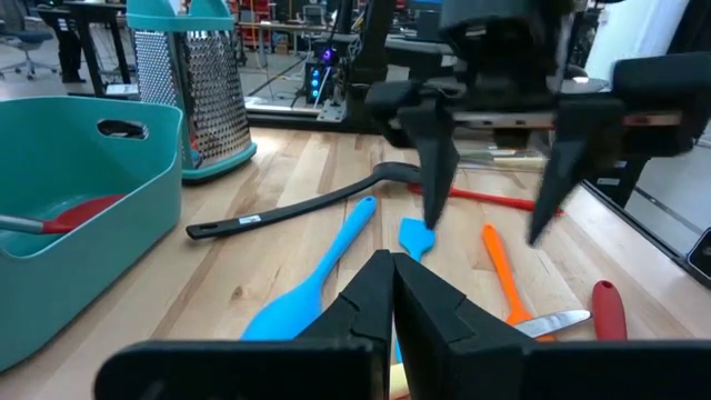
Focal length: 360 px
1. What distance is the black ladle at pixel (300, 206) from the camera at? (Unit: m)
Somewhere near 0.441 metres.
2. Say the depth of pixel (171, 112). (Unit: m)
Around 0.373 metres.
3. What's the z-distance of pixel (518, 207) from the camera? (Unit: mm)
The depth is 482 millimetres.
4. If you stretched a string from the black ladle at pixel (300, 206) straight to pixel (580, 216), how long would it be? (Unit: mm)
About 366 millimetres.
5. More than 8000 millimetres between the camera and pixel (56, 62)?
no
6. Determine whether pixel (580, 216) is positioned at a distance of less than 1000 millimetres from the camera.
yes
